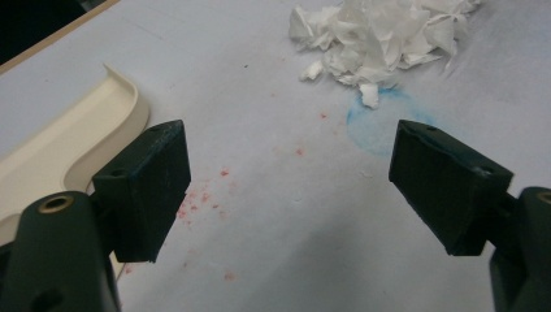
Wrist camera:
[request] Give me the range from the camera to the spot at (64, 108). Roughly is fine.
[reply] 0.25 m
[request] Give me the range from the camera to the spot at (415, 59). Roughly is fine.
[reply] 0.18 m
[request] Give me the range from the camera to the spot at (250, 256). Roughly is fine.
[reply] 0.13 m
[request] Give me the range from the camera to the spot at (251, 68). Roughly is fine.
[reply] 0.22 m
